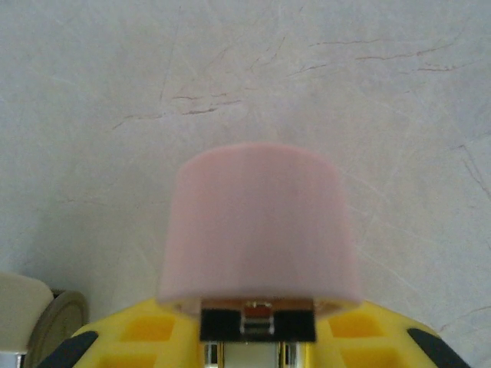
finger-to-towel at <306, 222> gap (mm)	Not in frame
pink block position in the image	<261, 226>
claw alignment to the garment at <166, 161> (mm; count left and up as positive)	Can't see any garment
